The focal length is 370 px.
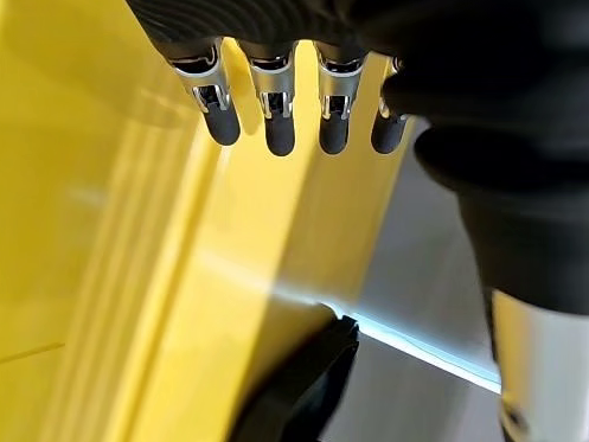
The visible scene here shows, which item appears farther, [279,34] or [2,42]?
[2,42]

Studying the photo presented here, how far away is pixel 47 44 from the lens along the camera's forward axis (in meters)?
0.167

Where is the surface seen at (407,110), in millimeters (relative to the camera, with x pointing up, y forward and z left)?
(18, 60, -18)

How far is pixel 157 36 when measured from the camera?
0.090 metres

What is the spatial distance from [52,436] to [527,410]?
0.671 feet

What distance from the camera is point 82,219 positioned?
0.603 feet

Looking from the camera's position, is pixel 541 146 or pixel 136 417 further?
pixel 136 417

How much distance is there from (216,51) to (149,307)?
107 mm

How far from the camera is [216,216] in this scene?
6.77 inches

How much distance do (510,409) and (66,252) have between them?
7.69 inches

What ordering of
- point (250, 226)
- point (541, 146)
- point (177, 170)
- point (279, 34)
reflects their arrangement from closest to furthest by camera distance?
point (541, 146)
point (279, 34)
point (177, 170)
point (250, 226)

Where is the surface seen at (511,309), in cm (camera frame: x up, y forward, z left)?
(-1.6, 6.5, -3.8)

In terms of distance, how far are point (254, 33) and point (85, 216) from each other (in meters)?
0.143

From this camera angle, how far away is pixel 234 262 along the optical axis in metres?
0.200

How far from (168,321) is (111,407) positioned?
44mm

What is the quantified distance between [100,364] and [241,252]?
0.268 ft

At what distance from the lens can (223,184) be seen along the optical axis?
16.9 centimetres

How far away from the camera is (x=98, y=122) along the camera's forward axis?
0.179 meters

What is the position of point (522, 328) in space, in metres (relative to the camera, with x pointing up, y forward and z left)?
(-0.019, 0.065, -0.040)

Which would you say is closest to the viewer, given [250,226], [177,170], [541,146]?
[541,146]

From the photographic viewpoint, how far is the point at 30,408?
18.7cm

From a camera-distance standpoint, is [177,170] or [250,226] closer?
[177,170]

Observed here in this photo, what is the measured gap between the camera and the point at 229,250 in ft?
0.628
